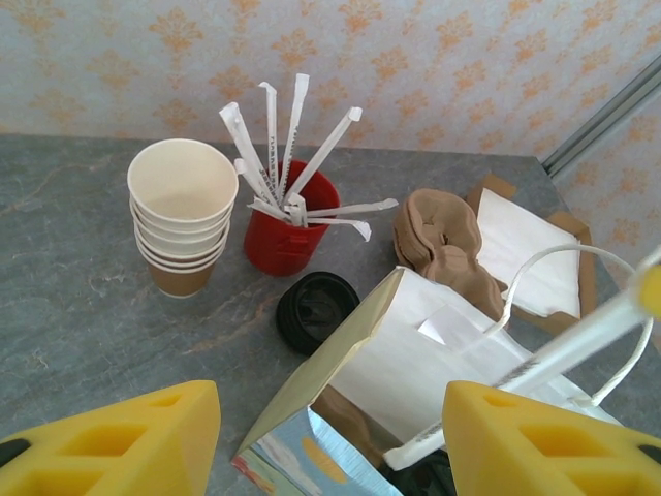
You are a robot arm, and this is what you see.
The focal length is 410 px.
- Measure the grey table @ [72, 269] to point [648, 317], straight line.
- Estimated: 50.3 cm.
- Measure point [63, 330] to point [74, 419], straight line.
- Estimated: 41.7 cm.
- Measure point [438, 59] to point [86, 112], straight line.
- Estimated: 49.3 cm.
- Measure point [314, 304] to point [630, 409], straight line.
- Estimated: 50.6 cm.
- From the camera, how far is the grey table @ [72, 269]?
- It's 45.1 cm away.
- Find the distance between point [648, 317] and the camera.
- Roughly 13.9 cm.
